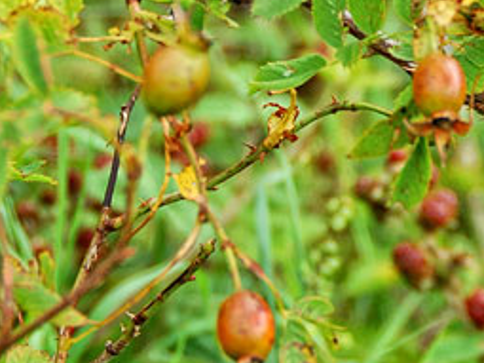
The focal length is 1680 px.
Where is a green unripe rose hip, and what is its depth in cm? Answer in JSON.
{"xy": [175, 78], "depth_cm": 39.7}
